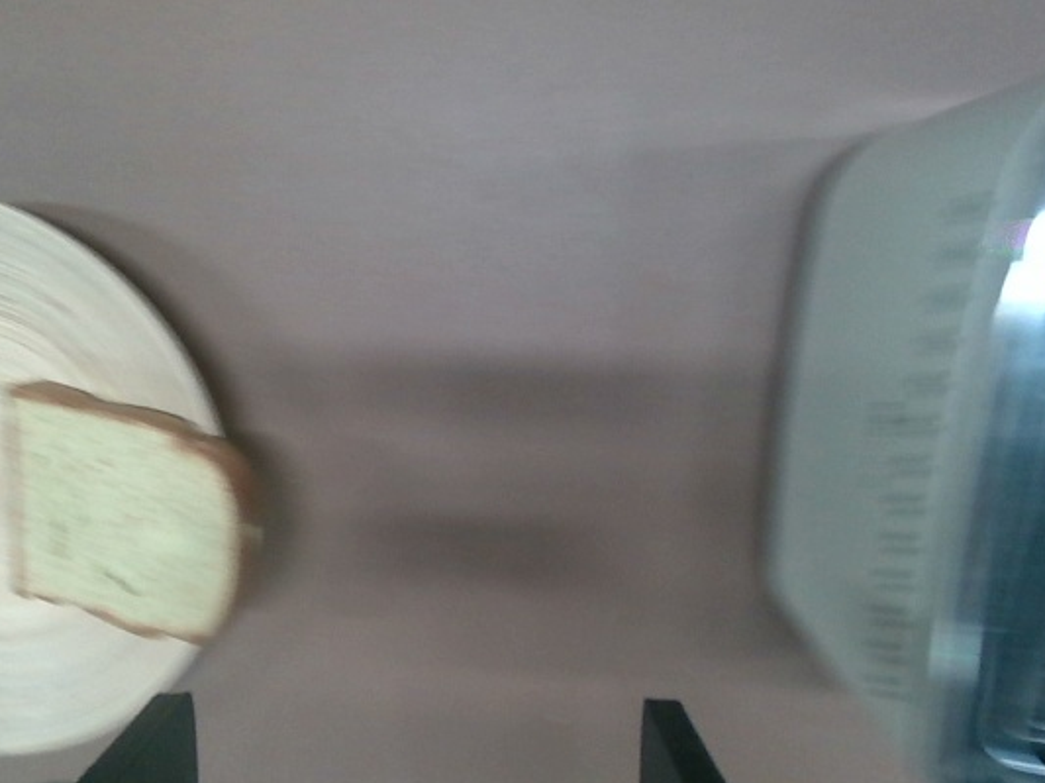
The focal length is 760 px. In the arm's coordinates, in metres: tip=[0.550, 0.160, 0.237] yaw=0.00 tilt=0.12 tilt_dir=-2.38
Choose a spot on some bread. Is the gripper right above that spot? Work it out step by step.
Bread: at (132, 501)
Where the gripper would land: (490, 462)
Offset right in the picture ≈ -0.173 m
Offset up in the picture ≈ -0.009 m
Picture right, in the arm's axes = (cos(yaw), sin(yaw)) = (cos(0.00), sin(0.00)) = (1.000, 0.000)
Picture up, in the arm's axes = (-sin(yaw), cos(yaw)) = (0.000, 1.000)
Move = offset right · picture right + offset up · picture up = -0.173 · (1.000, 0.000) + (-0.009) · (0.000, 1.000) = (-0.173, -0.009) m
Goal = tip + move = (0.550, 0.160) + (-0.173, -0.009) = (0.377, 0.151) m
Distance to move = √((-0.173)² + (-0.009)²) = 0.173 m
Lined up (within 0.02 m)? 0.173 ≥ 0.02, so no
